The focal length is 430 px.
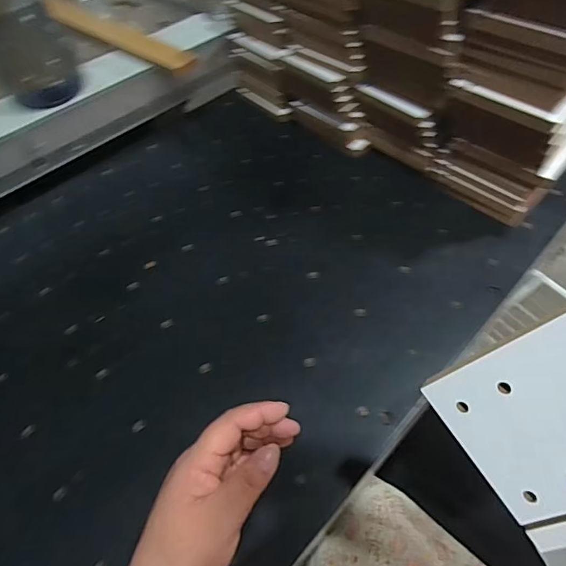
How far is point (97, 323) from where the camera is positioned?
20.70 inches

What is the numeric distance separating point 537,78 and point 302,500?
0.465 metres

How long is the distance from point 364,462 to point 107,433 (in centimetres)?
25.5

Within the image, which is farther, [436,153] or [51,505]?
[436,153]

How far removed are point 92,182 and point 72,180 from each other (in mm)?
31

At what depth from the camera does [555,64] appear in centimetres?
38.0

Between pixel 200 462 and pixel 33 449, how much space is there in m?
0.263

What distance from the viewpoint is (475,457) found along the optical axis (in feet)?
0.975

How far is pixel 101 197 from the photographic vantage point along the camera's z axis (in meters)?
0.641

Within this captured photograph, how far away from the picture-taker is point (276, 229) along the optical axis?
22.82 inches

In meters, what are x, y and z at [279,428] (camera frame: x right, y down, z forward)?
(-0.002, 0.106, 0.334)

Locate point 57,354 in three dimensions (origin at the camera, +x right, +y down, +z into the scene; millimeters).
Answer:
(-256, 78, 508)

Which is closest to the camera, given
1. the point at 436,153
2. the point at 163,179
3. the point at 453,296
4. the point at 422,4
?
the point at 422,4

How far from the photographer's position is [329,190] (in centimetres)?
60.4

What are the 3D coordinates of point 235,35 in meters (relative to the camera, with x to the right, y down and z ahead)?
(-0.080, -0.417, 0.680)

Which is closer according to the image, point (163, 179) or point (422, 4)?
point (422, 4)

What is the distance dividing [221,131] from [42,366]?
0.439m

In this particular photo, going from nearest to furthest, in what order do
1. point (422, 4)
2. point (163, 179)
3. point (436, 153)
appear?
1. point (422, 4)
2. point (436, 153)
3. point (163, 179)

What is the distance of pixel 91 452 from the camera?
451mm

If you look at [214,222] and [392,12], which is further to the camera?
[214,222]

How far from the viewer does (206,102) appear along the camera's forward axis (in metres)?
0.727

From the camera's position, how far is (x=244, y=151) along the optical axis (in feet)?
2.216

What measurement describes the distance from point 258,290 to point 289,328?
62 millimetres
